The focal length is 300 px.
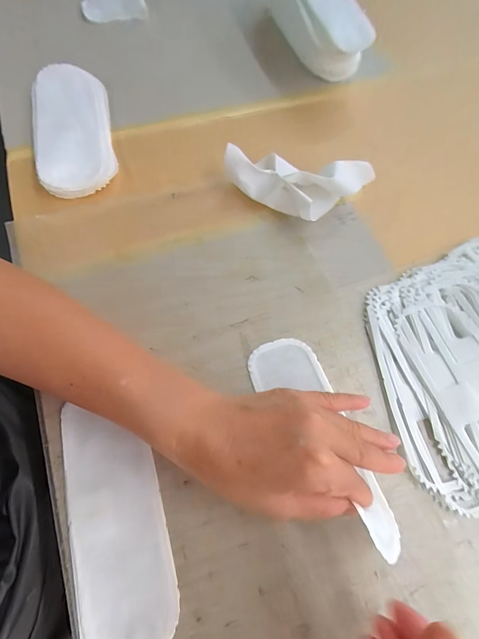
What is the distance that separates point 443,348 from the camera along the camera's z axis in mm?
287

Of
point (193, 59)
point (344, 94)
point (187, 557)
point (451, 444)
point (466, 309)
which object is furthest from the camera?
point (193, 59)

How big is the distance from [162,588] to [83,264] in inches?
11.13

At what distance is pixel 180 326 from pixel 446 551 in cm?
29.0

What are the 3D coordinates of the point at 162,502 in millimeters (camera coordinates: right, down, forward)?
(-61, 146, 243)

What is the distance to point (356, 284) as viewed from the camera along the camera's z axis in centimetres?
32.0

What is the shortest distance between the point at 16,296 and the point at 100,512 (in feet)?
0.57

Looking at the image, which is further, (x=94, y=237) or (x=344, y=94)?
(x=344, y=94)

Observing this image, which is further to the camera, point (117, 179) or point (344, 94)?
point (344, 94)

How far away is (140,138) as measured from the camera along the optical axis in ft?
1.24

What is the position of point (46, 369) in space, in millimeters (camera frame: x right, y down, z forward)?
(-128, 33, 200)

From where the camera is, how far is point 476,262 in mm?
312

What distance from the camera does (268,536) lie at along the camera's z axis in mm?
239

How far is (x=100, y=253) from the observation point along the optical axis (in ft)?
1.04

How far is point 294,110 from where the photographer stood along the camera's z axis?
402mm

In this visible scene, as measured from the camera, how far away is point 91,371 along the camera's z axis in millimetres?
199

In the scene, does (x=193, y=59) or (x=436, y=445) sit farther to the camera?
(x=193, y=59)

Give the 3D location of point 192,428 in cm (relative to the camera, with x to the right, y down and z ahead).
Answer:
(-3.0, 6.9, 19.3)

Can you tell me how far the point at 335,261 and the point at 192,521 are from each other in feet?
0.91

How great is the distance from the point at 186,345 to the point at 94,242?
151 mm

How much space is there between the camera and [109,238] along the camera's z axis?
0.32 m

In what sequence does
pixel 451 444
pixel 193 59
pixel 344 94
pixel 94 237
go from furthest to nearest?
pixel 193 59 → pixel 344 94 → pixel 94 237 → pixel 451 444
